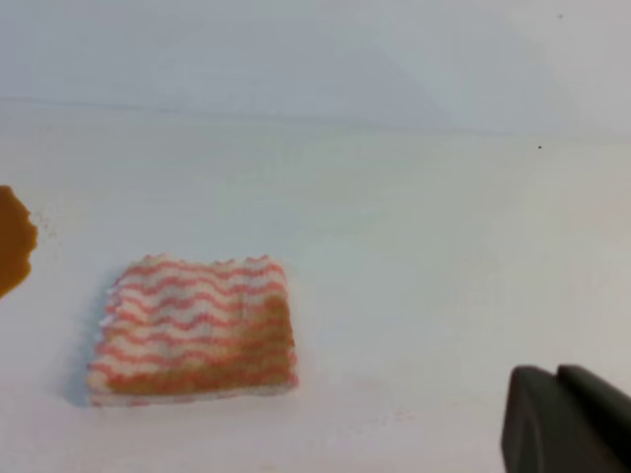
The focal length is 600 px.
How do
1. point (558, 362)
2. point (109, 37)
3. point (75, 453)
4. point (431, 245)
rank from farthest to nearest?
point (109, 37) → point (431, 245) → point (558, 362) → point (75, 453)

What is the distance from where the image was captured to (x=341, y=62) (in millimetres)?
554

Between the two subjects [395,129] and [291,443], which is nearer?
[291,443]

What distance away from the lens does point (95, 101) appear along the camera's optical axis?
57.6cm

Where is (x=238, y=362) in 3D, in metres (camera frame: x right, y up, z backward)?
(-0.035, -0.057, -0.316)

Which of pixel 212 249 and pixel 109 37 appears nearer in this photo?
pixel 212 249

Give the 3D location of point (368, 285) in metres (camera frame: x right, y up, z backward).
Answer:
(0.042, -0.021, -0.395)

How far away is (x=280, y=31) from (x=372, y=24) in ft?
0.27

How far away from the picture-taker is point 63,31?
1.754 feet

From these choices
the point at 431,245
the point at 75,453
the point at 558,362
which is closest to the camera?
the point at 75,453

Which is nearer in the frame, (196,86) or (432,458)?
(432,458)

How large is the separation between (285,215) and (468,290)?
146 mm

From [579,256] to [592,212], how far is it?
0.240 feet

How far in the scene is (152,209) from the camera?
44.7 centimetres

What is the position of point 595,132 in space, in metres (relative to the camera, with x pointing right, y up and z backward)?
(0.289, 0.121, -0.602)

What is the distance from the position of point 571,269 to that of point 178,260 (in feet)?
0.90

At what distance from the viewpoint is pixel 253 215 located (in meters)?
0.45

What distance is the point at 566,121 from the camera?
59.4 cm

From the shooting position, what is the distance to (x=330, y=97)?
575mm

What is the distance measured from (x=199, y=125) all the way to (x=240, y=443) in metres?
0.35

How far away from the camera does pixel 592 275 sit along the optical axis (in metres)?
0.43

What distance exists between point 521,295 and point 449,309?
0.06 m

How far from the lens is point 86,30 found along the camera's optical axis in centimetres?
53.4
